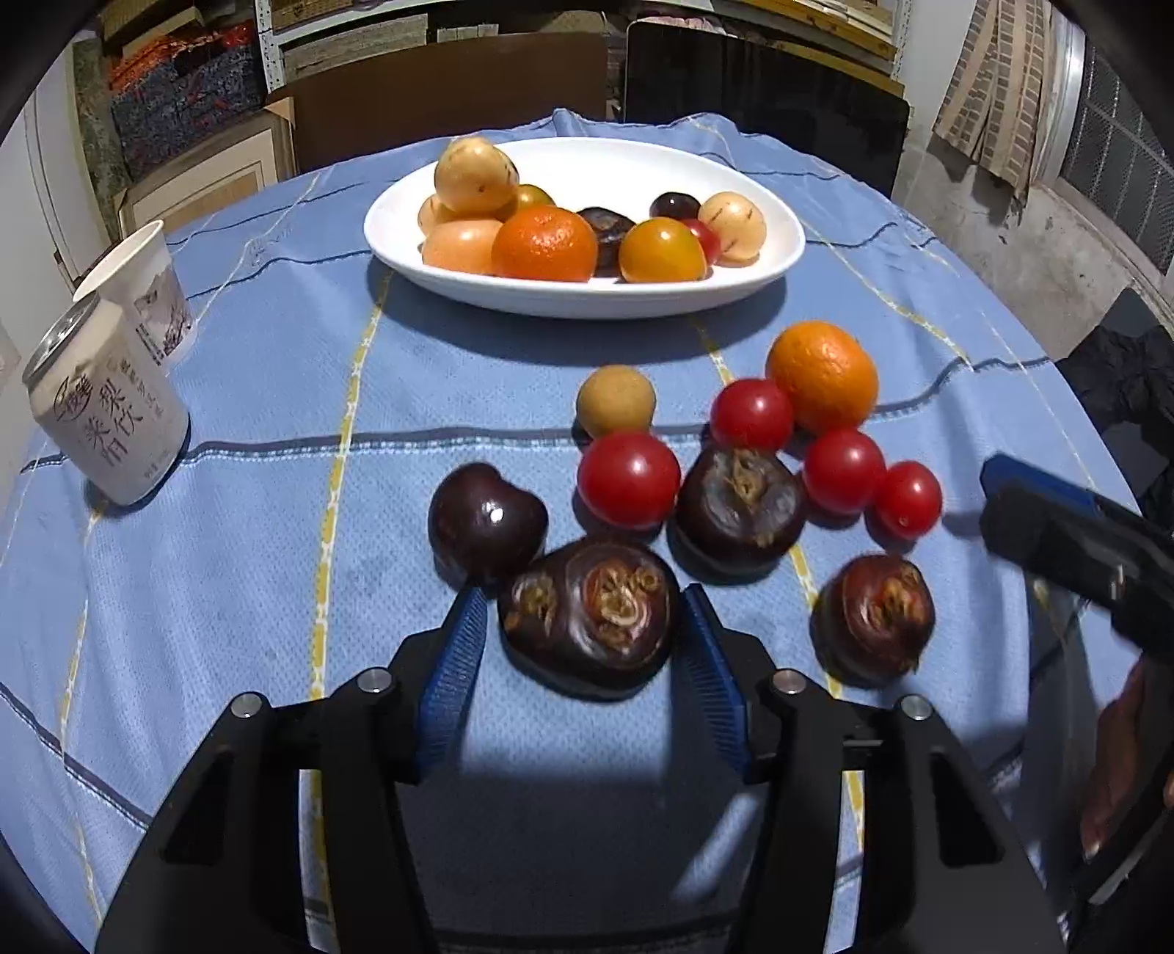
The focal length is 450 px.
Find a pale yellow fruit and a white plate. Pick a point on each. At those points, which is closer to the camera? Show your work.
Pale yellow fruit: at (617, 398), depth ≈ 14.1 cm
White plate: at (621, 177), depth ≈ 29.0 cm
Comparison: 14.1 < 29.0
Closer to the camera: pale yellow fruit
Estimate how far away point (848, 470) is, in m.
0.129
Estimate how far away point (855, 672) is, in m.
0.116
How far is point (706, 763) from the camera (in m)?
0.103
